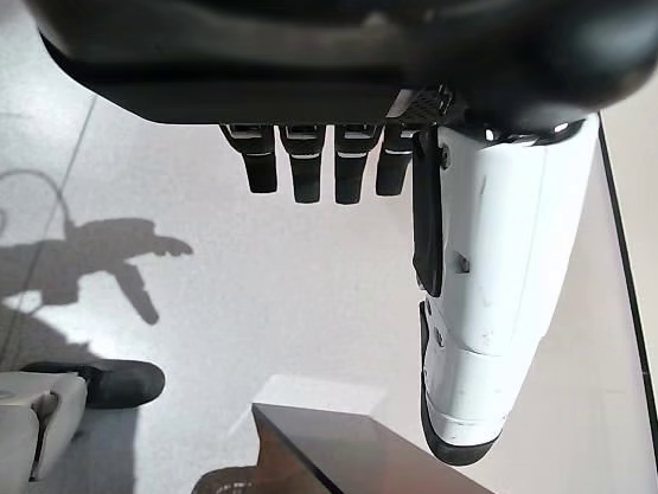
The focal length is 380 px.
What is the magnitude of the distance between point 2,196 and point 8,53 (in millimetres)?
198

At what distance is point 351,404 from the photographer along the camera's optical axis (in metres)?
0.698

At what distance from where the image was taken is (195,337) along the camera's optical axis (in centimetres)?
55.7

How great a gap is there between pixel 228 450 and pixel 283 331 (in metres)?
0.184

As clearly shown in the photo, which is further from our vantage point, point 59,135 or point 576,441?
point 576,441

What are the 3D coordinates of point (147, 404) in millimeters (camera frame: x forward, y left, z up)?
(502, 231, -200)

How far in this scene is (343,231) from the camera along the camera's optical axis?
0.779 meters

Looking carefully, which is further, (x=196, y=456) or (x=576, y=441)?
(x=576, y=441)

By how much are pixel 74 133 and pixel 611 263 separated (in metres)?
1.478

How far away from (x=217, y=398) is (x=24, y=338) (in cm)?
24.6

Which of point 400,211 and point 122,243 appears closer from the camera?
point 122,243

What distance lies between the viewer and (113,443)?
1.546ft

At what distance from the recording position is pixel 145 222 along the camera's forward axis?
21.70 inches

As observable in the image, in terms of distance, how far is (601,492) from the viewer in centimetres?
107.0

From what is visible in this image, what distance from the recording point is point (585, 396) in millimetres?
1113

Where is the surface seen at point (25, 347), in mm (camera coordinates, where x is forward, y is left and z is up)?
(448, 348, -115)

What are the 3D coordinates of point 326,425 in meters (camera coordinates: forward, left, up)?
(0.580, 0.003, -0.263)

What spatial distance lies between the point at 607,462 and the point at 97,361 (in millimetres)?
1335

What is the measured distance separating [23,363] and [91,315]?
0.081 m

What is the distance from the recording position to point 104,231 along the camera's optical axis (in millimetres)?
519

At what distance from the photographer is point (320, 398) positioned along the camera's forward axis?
66.2cm
